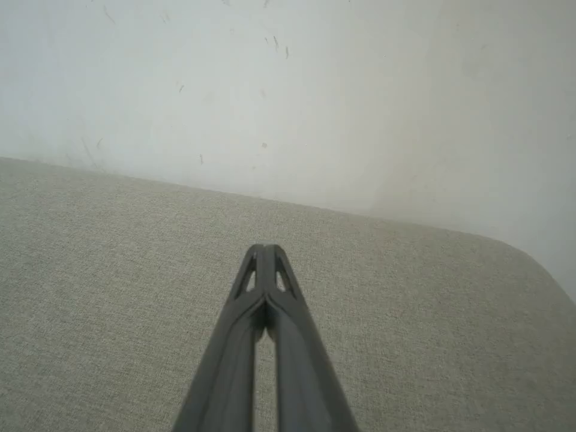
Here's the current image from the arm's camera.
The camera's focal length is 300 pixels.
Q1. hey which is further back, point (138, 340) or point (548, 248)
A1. point (548, 248)

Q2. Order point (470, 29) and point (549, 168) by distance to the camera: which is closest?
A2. point (470, 29)

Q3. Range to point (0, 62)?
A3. around 509 mm

